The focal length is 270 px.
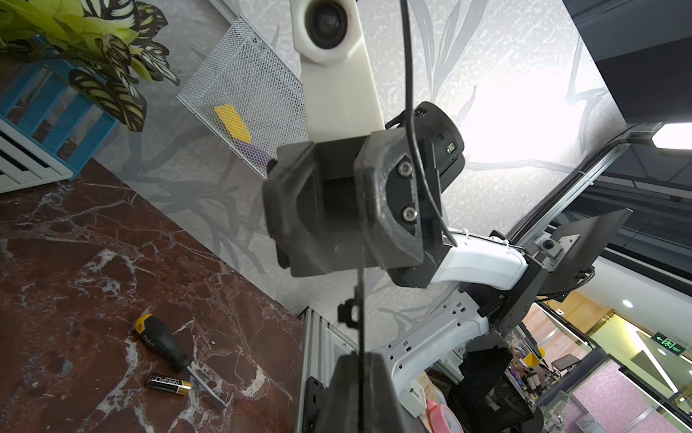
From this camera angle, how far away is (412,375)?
41.9cm

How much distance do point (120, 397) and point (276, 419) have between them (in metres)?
0.215

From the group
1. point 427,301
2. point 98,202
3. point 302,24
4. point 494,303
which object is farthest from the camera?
point 427,301

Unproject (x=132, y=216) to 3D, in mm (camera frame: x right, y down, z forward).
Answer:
(-391, -1, 524)

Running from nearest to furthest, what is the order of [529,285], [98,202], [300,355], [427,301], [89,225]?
[529,285] → [89,225] → [98,202] → [300,355] → [427,301]

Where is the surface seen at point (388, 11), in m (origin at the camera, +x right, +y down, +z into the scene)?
(0.093, -0.418, 0.583)

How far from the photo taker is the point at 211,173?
651 mm

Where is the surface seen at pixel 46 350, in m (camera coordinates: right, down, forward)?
(-0.308, 0.129, 0.299)

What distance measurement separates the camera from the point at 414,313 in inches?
31.72

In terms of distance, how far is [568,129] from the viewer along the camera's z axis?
0.682 meters

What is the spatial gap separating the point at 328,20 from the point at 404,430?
16.3 cm

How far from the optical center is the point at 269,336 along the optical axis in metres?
0.563

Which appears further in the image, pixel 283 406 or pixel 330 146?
pixel 283 406

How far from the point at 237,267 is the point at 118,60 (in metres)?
0.518

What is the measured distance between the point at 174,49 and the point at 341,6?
0.603 metres

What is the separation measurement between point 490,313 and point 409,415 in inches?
19.32

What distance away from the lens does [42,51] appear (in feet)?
0.984

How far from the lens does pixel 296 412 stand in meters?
0.476

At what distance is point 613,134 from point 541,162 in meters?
0.212

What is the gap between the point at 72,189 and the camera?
468 millimetres

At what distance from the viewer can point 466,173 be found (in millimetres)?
690

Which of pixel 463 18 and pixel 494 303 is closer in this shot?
pixel 494 303

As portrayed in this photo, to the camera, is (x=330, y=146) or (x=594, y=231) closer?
(x=330, y=146)
